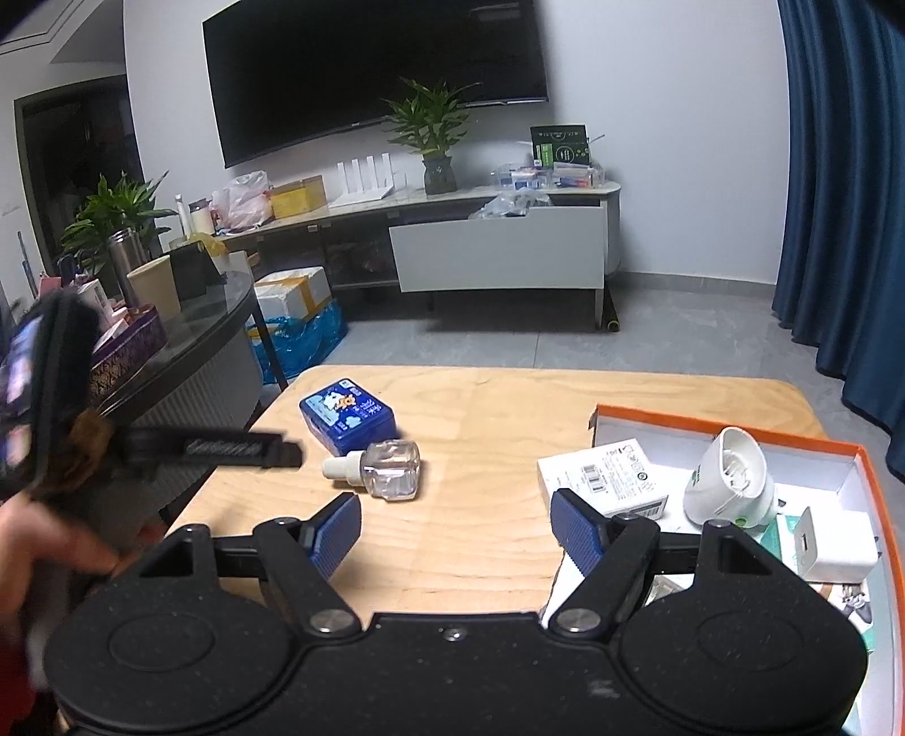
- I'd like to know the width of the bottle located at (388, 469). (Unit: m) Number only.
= 0.039
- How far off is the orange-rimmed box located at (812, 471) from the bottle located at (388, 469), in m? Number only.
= 0.326
